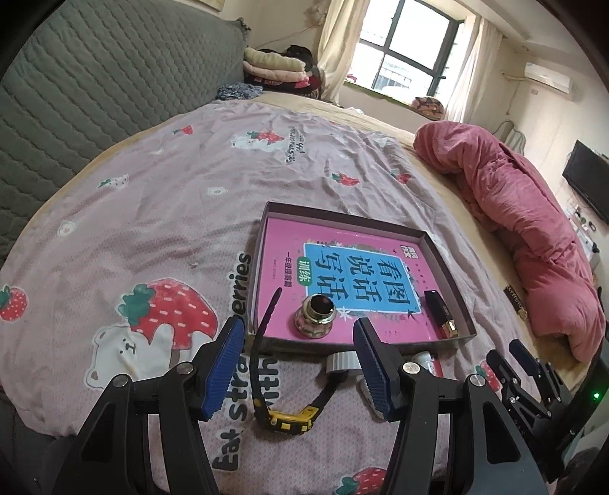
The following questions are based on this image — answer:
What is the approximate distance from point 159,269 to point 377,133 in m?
1.08

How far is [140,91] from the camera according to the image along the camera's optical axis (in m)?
0.47

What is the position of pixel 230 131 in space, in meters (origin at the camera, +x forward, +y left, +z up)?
(0.600, 0.209, 0.383)

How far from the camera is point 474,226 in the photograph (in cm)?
63.0

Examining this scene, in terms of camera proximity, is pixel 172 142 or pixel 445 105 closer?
pixel 172 142

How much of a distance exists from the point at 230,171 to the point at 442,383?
492 mm

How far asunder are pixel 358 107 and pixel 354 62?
36.69 inches

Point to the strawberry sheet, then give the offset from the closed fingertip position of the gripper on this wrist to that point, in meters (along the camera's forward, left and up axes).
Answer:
(152, 198), offset (0.205, 0.255, 0.142)

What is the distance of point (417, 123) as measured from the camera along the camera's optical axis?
238.0 cm

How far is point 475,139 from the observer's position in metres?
0.64

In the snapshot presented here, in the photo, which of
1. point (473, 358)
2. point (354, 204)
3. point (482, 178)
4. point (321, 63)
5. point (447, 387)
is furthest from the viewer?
point (321, 63)

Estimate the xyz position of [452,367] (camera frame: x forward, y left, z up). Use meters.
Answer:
(0.256, -0.214, -0.150)

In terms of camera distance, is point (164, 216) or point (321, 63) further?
point (321, 63)

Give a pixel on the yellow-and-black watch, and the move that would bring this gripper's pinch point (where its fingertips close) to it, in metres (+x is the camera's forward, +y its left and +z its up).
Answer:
[283, 417], offset (0.031, 0.014, -0.093)

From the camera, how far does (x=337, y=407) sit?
0.667ft

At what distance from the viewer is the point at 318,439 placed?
176 millimetres

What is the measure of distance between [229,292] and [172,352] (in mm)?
99

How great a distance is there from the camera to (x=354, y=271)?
329mm

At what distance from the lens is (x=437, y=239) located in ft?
1.58
